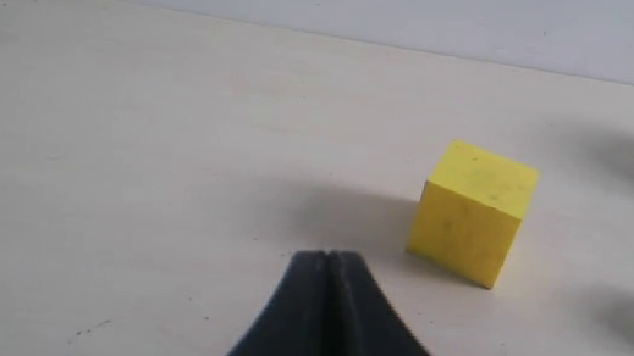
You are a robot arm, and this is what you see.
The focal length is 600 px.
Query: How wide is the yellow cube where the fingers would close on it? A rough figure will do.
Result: Somewhere near 58 mm.
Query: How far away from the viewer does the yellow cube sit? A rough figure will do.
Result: 361 mm from the camera.
